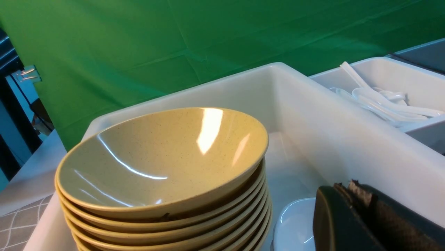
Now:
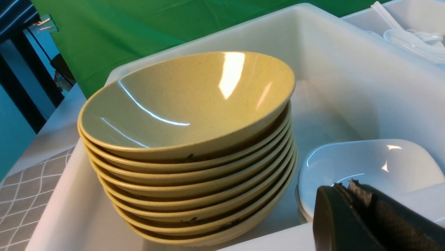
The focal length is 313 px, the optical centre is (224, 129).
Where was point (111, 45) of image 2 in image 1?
[93, 95]
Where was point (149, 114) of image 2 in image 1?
[128, 167]
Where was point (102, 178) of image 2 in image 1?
[76, 236]
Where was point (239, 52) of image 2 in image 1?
[217, 109]
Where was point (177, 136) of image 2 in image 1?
[155, 189]
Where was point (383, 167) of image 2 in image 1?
hidden
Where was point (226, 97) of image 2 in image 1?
[204, 151]
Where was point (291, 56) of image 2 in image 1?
[268, 110]
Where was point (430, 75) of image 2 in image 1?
[391, 137]
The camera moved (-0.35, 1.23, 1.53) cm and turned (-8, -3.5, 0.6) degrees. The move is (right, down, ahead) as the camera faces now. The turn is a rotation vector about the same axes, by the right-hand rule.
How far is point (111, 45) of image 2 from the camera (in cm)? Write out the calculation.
Match in image 1: (93, 95)
Lens distortion: small
Without the rotation = (93, 95) rotated by (8, 3.5, -0.6) degrees = (111, 52)
Parallax in y = 52 - 45 = 7 px, too small to triangulate
Estimated depth: about 67.6 cm
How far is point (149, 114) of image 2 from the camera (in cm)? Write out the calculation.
Match in image 1: (128, 167)
Lens distortion: small
Without the rotation = (128, 167) rotated by (8, 3.5, -0.6) degrees = (149, 124)
Parallax in y = 124 - 114 = 10 px
Pixels from centre = 124 - 129 = -5 px
Depth = (focal length * move down - pixels from centre * move ahead) / parallax = (313 * 1.23 - (-5) * 1.53) / 10 = (384.99 - (-7.65)) / 10 = 392.64 / 10 = 39.3 cm
